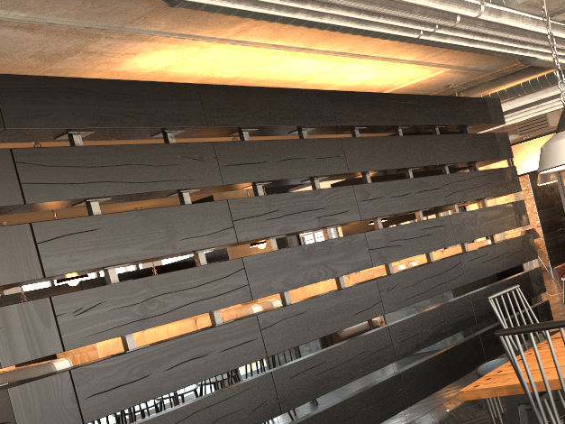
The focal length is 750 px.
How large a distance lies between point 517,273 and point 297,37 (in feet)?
11.4

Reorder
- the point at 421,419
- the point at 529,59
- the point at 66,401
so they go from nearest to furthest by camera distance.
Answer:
1. the point at 66,401
2. the point at 421,419
3. the point at 529,59

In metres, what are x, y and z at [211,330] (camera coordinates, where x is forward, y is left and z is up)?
(4.99, 0.40, -0.73)

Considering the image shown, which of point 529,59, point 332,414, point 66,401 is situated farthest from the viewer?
point 529,59

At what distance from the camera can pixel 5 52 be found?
5.37 meters

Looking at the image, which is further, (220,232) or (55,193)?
(220,232)

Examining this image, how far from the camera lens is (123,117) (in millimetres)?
4953

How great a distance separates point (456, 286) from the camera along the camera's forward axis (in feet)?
22.3

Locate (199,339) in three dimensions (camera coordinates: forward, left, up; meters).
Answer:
(4.92, 0.46, -0.77)

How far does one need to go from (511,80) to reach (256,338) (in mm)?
4549

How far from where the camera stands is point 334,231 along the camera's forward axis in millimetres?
17629

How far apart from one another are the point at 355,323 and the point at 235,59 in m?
2.22

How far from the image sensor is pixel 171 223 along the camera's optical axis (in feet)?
16.4

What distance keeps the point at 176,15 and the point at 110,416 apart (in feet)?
7.78

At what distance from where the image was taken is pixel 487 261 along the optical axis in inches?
285

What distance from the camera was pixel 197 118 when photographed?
17.4ft

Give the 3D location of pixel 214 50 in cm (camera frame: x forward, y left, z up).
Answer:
(594, 44, 116)

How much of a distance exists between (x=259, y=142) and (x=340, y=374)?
68.5 inches

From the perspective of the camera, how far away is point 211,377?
4911 millimetres

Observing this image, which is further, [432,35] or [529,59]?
[529,59]

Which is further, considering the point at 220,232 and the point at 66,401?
the point at 220,232

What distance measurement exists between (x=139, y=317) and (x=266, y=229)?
1099mm

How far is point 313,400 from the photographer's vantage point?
5.38 metres
